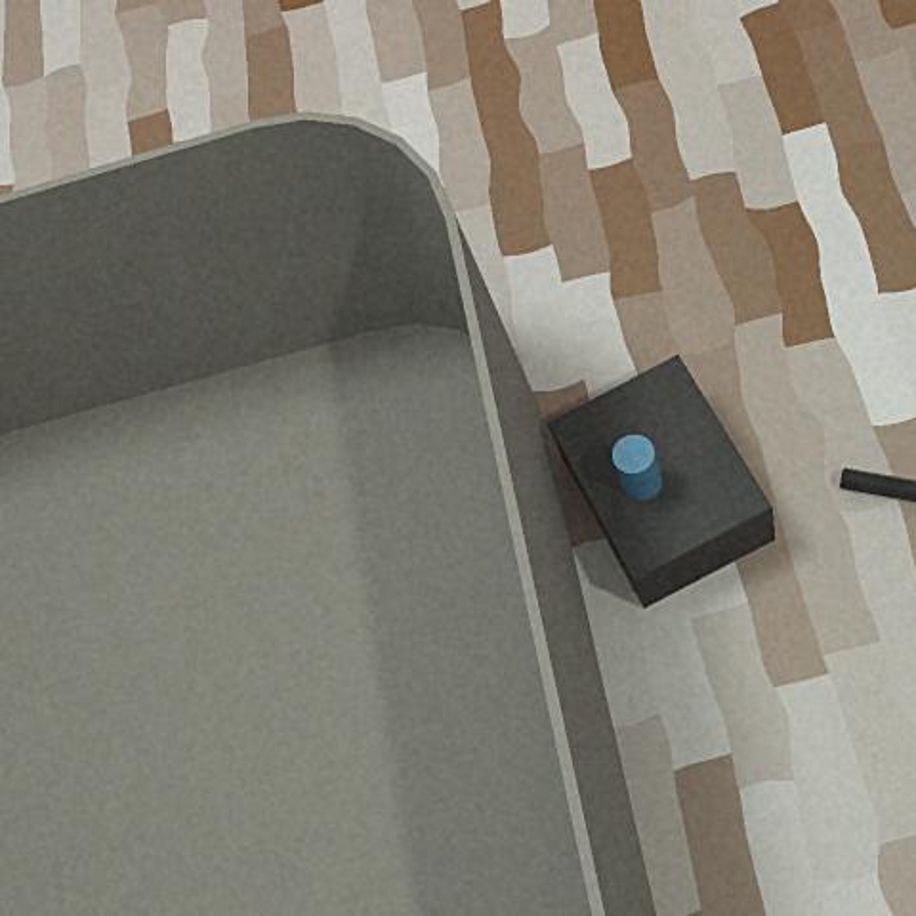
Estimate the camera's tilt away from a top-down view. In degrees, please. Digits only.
27
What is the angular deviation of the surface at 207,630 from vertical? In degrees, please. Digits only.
90
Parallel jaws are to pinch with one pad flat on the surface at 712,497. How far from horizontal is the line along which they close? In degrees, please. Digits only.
90
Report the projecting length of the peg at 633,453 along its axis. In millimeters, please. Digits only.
25
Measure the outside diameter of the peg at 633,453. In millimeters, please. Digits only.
14
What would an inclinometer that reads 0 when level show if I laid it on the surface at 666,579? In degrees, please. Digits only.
90
